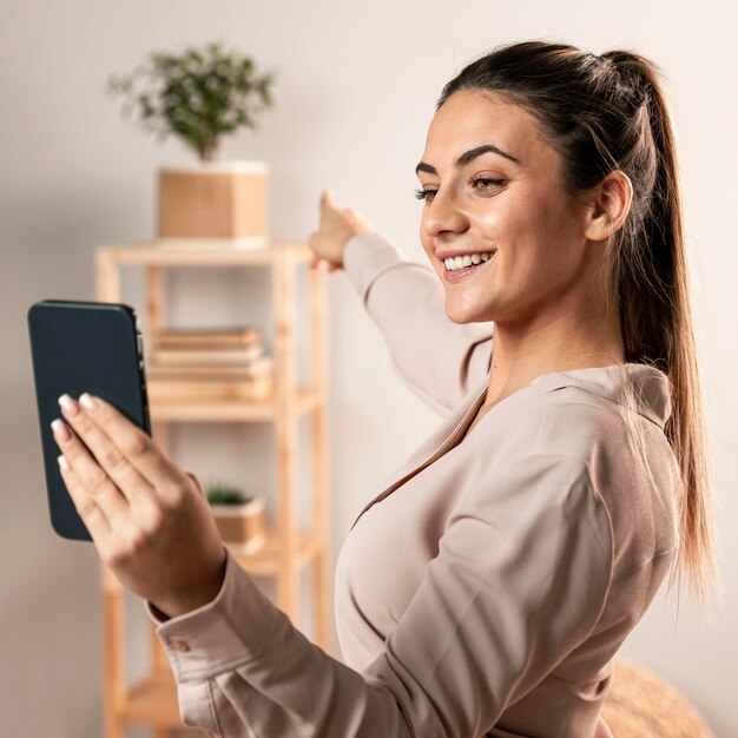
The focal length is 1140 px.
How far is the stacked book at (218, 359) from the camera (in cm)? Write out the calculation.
Edges: (149, 364), (273, 364)
Real span ~ 28.5 cm
Span in pixels = 273 - 149 = 124 px
Distance = focal length * real span / span in pixels = 1140 * 28.5 / 124 = 262.0 cm
